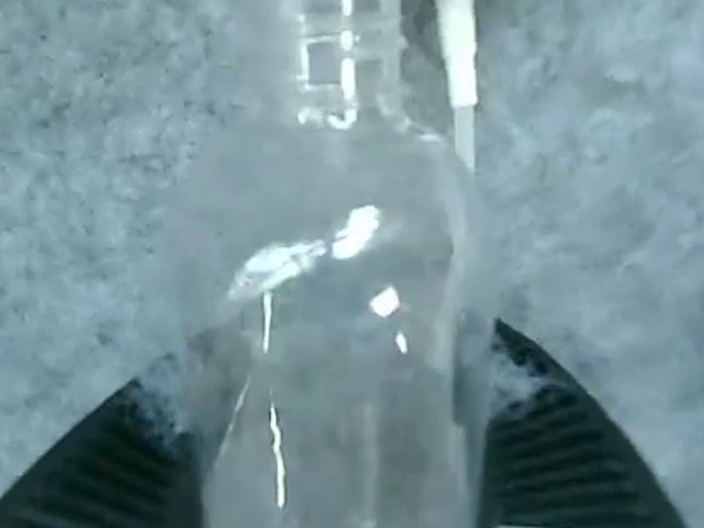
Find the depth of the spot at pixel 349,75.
11.8 cm
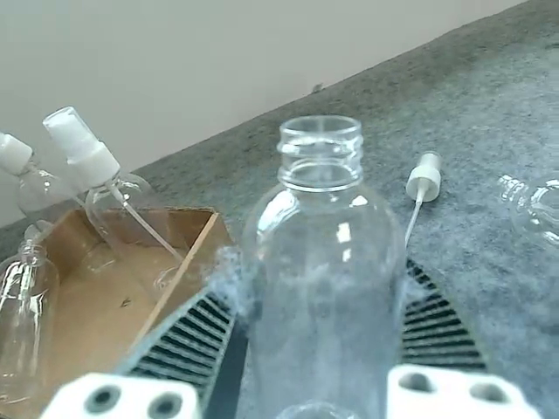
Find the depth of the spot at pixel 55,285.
30.2 cm
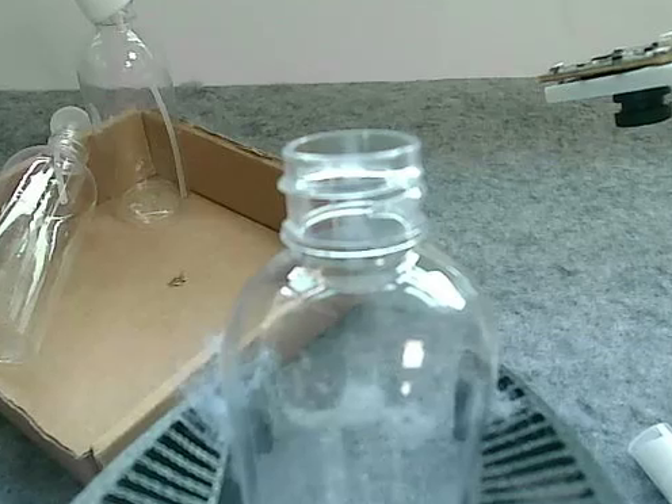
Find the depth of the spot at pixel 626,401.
24.4 cm
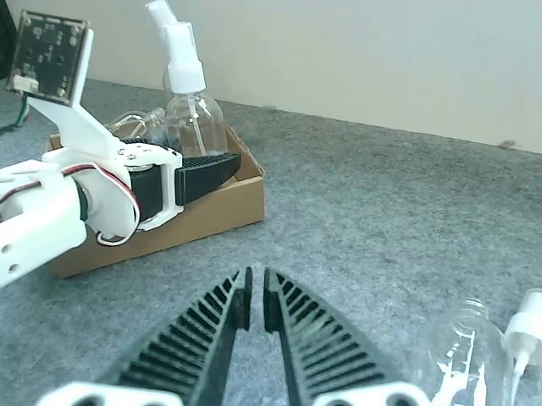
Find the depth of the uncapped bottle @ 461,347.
21.4 cm
